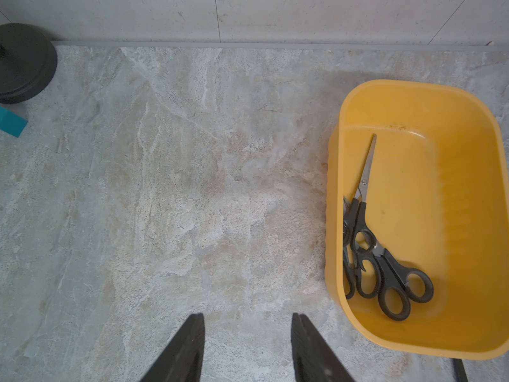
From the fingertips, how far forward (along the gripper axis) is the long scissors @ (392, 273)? About 116 millimeters along the axis.
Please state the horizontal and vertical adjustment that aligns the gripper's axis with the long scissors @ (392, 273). It's 160 millimeters right and 91 millimeters down in the gripper's frame.
